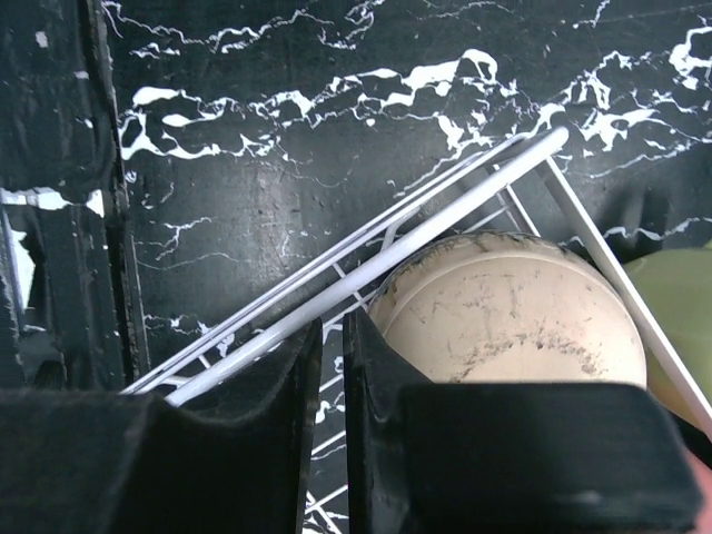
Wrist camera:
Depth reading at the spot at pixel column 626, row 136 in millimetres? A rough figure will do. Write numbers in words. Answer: two hundred thirty-nine millimetres
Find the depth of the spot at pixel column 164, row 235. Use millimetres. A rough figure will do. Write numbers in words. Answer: two hundred fifty-eight millimetres
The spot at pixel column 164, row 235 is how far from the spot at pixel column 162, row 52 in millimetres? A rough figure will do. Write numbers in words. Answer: one hundred two millimetres
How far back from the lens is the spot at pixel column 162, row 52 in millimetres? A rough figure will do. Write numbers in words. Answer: two hundred forty-one millimetres
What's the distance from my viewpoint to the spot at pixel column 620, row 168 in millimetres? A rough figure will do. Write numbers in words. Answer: two hundred forty-two millimetres
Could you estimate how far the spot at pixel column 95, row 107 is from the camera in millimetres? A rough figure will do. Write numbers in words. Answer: two hundred forty-nine millimetres
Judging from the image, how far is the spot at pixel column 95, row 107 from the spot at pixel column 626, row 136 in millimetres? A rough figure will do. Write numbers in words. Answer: three hundred one millimetres
